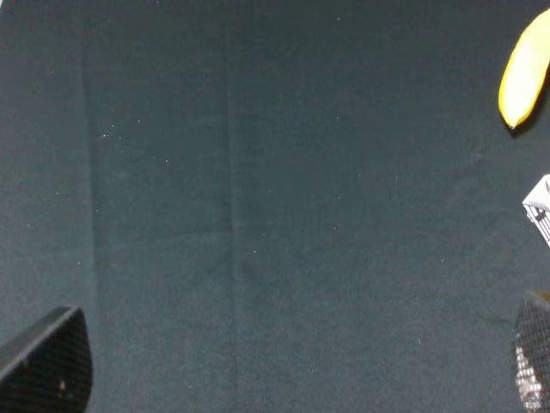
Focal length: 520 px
How far off is the banana seen at (524, 72) from whoever took this picture? Measure in mm. No need to be exact. Just the number. -> 437
Checking: how far is the point at (205, 144) from my camera right now? Measure in mm. No need to be exact. Just the number. -> 428
Estimate the distance that separates the banana seen at (524, 72) and the point at (420, 90). Measure in mm. No need to be exact. Just the number. -> 83
Compute the depth of the point at (296, 283) in camera coordinates. Measure in mm. No need to be exact. Just the number. -> 369
Tell me how much more distant the point at (489, 152) is than the point at (93, 323). Measure in mm. No need to be exact. Just the number. -> 71
depth of the point at (79, 90)
Measure in mm. No need to be exact. Just the number. -> 456
i need the depth for the point at (339, 182)
Measure in mm. No need to be exact. Just the number. -> 411
